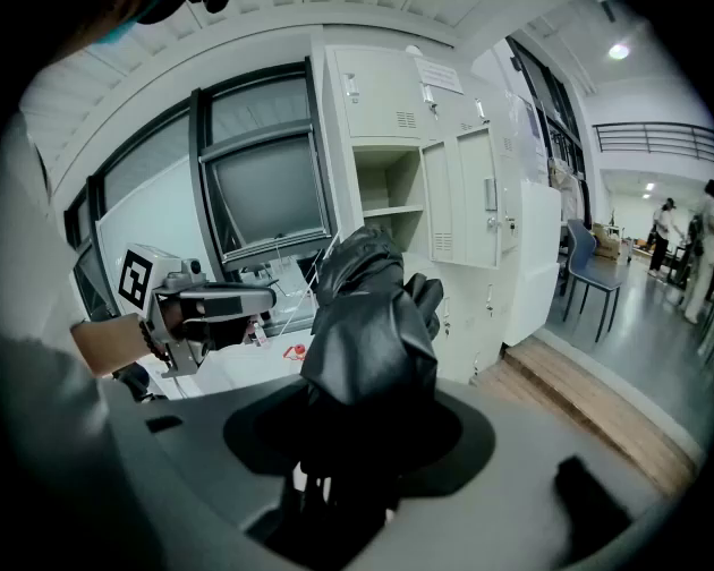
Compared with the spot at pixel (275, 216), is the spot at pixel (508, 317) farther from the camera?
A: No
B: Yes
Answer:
A
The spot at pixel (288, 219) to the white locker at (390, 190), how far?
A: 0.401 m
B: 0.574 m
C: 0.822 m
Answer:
C
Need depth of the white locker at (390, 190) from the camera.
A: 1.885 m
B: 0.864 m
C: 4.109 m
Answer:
B
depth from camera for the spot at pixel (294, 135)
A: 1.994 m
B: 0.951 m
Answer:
B
